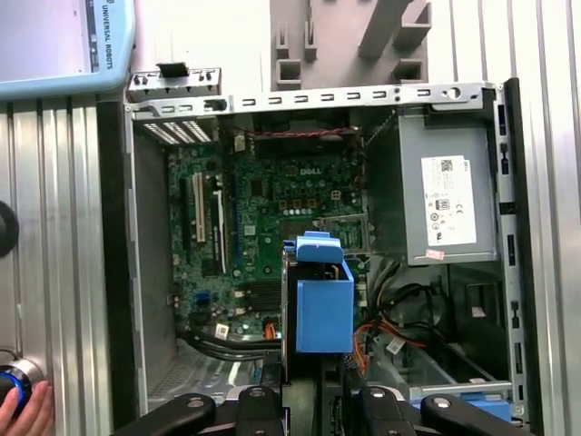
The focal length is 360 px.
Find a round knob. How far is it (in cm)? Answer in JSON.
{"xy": [9, 222], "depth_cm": 46.6}
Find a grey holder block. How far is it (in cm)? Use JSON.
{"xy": [287, 67], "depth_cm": 44.0}
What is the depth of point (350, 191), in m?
0.455
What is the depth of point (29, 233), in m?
0.472
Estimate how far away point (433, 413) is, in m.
0.099
